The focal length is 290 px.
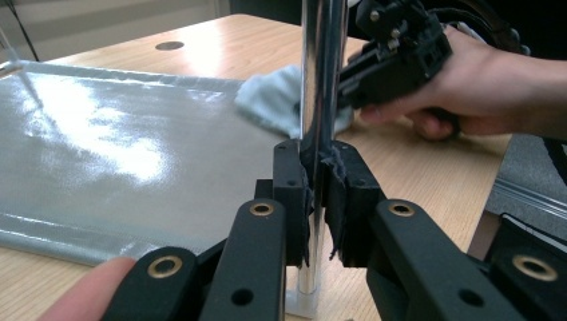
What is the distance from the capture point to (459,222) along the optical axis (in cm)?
20.8

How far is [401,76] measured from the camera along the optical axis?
0.728 feet

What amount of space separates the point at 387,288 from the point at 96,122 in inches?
13.34

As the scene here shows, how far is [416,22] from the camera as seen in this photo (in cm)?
21.2

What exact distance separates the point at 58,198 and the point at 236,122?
168 millimetres

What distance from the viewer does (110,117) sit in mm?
322

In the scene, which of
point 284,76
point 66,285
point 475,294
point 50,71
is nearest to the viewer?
point 475,294

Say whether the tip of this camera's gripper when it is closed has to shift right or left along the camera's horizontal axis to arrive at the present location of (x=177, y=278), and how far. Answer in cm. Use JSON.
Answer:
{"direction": "left", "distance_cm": 3.0}

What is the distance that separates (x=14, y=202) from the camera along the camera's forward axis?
0.22 metres

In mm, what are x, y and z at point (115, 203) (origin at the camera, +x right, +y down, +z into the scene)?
(-129, 33, 222)

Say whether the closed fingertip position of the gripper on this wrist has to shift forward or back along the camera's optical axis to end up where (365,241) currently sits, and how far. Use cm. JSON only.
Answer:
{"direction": "back", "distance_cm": 3.0}

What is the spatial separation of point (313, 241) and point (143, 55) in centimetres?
48.1

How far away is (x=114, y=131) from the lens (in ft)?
0.98

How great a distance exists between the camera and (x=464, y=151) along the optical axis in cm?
27.2

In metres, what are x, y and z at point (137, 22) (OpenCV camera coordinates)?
(-0.773, -0.733, 1.523)

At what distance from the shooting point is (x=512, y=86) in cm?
21.5

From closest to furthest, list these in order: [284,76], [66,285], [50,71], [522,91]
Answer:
[66,285] < [522,91] < [284,76] < [50,71]

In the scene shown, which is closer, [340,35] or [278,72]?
[340,35]

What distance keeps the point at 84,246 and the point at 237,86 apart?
0.832 feet

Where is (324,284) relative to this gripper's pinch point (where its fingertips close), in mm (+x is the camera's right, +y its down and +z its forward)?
(15, 66, 59)

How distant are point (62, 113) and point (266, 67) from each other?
26.3 cm

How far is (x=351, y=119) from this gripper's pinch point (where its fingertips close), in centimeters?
19.8

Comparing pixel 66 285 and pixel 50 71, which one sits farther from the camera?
pixel 50 71

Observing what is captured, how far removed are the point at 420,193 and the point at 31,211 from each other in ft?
0.98

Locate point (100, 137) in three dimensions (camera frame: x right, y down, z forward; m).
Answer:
(-0.184, -0.024, 0.291)

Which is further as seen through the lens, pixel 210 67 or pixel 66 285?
pixel 210 67

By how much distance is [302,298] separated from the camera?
149 mm
